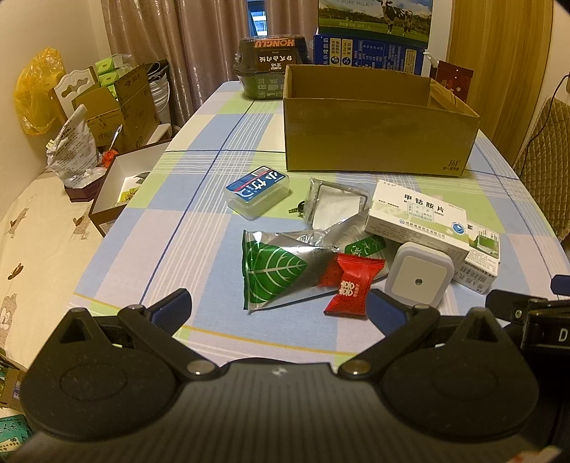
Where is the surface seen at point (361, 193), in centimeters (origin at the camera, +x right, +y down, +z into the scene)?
(10.5, -4.2, 32.7)

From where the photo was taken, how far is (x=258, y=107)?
63.6 centimetres

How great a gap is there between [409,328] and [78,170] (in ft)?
4.003

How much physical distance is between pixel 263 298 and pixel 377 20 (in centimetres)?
63.3

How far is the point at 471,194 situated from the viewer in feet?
1.261

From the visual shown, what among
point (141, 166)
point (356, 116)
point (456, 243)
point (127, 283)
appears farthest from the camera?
point (141, 166)

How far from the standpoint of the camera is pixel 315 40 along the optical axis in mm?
523

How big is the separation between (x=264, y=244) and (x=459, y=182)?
38.8cm

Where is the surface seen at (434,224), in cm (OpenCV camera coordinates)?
(16.8, -0.2, 25.3)

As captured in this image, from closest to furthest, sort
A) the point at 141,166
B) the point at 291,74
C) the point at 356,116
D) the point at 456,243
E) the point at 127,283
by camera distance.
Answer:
the point at 456,243, the point at 127,283, the point at 356,116, the point at 291,74, the point at 141,166

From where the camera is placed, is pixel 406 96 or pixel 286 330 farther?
pixel 406 96

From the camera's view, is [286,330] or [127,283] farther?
[127,283]

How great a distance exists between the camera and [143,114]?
1.185 m

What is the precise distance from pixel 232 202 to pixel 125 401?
33.4 cm

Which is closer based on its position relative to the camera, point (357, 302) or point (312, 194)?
point (357, 302)

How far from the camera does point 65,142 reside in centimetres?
79.8

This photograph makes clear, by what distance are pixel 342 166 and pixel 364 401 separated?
1.351ft

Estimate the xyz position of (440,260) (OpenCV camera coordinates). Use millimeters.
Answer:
(159, 34, 225)

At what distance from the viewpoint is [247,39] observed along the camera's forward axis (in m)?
0.549

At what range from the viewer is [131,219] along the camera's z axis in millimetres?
372

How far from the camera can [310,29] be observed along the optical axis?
123.6 centimetres

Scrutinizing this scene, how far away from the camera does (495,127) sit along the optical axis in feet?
2.452

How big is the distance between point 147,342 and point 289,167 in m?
0.393
